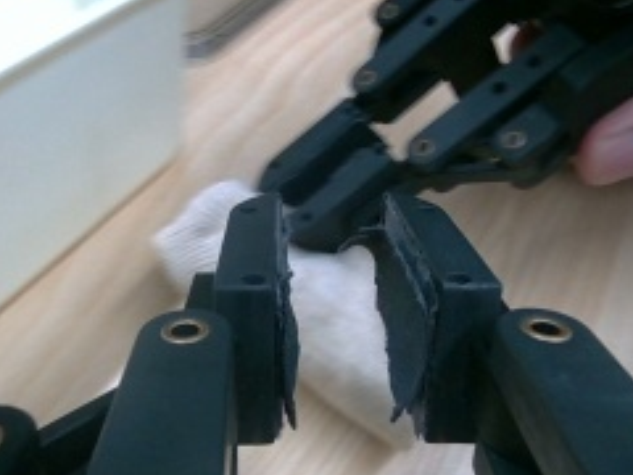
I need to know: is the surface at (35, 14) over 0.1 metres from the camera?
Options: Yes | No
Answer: Yes
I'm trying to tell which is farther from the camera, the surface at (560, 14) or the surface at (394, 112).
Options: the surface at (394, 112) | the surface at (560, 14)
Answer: the surface at (394, 112)
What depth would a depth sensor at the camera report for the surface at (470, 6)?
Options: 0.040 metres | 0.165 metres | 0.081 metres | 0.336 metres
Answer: 0.165 metres
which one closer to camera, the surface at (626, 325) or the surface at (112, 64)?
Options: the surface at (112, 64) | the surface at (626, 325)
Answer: the surface at (112, 64)
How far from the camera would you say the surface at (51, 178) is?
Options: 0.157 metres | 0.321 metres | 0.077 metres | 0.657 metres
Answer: 0.157 metres
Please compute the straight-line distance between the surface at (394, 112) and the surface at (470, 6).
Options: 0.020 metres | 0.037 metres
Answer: 0.037 metres
